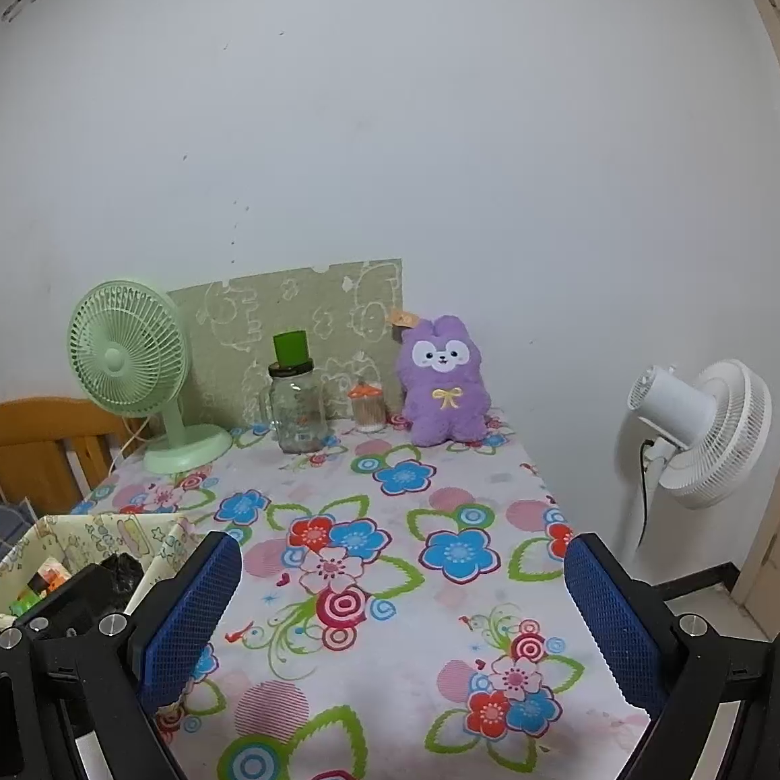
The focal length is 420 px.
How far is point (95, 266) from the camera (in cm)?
62.7
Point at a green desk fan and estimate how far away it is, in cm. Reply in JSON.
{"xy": [131, 364], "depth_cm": 48.8}
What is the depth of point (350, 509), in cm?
48.2
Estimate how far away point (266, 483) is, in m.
0.55
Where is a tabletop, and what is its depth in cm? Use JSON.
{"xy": [457, 633], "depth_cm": 30.0}
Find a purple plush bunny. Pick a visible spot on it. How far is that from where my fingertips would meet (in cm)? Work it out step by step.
Where the fingertips would meet: pixel (404, 536), depth ≈ 12.9 cm
Purple plush bunny: pixel (443, 384), depth ≈ 61.6 cm
Ahead = object depth − fingertip depth = 61.6 − 12.9 = 48.7 cm
Right of the fingertips ≈ 6.1 cm
Down from the fingertips ≈ -9.1 cm
Straight-line distance = √(ahead² + right² + down²) = √(48.7² + 6.1² + (-9.1)²) = 49.9 cm
